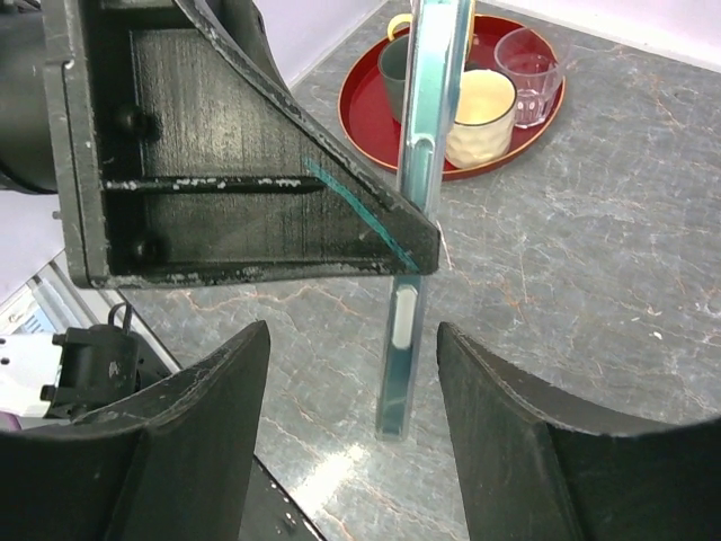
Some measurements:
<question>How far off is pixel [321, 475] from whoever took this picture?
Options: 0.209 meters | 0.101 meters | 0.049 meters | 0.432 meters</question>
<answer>0.432 meters</answer>
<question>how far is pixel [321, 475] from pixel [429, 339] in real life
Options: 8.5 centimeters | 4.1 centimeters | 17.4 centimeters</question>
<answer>17.4 centimeters</answer>
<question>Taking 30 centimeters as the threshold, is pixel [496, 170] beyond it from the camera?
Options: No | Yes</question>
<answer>Yes</answer>
